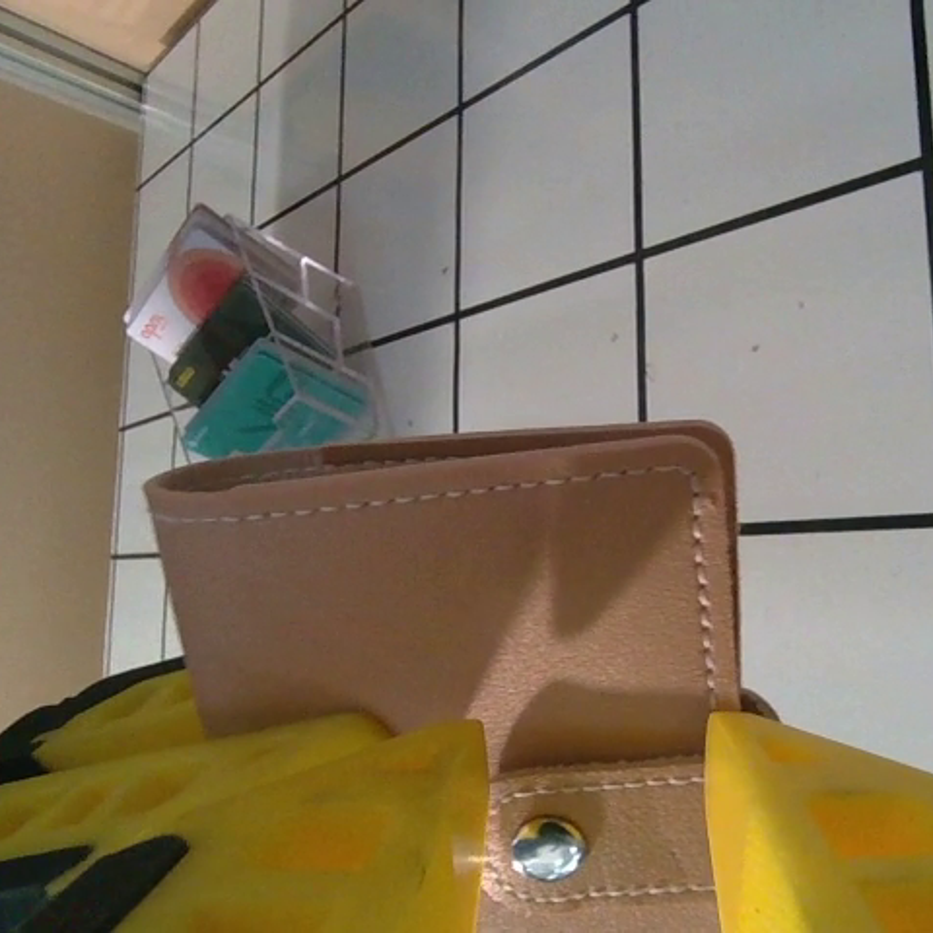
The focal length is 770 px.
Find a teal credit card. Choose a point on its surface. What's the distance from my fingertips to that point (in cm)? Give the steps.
Where the fingertips would meet: at (593, 757), depth ≈ 9.3 cm
Teal credit card: at (276, 403), depth ≈ 35.4 cm
Forward = object depth - fingertip depth = 35.4 - 9.3 = 26.1 cm
Right of the fingertips ≈ -14.1 cm
Down from the fingertips ≈ -6.7 cm
Total distance = √(forward² + right² + down²) = √(26.1² + (-14.1)² + (-6.7)²) = 30.4 cm
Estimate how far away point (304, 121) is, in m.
0.450
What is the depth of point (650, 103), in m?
0.280
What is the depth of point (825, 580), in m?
0.222
